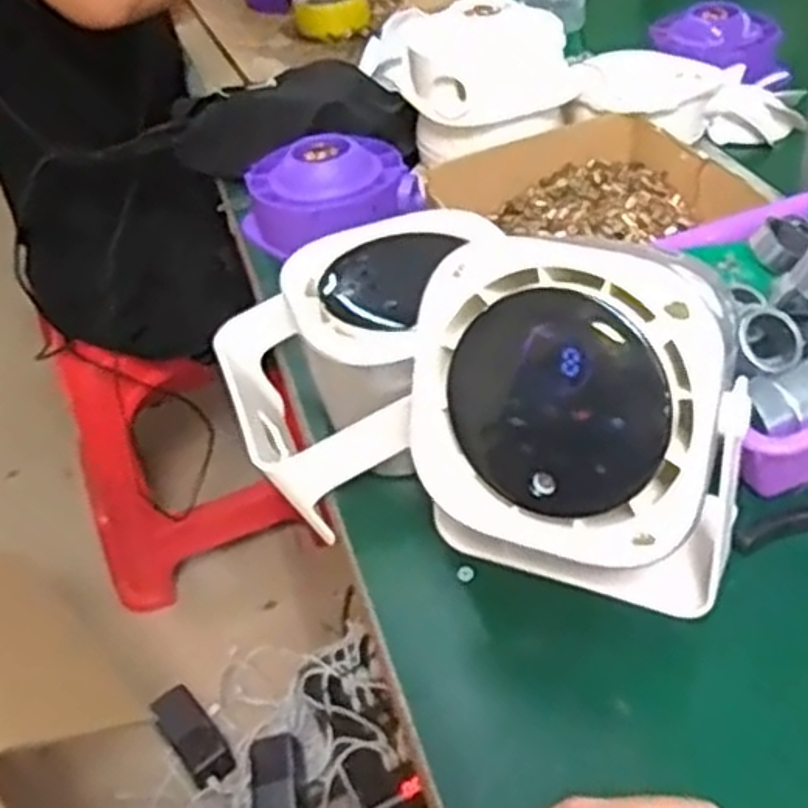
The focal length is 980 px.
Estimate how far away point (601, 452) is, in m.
0.431
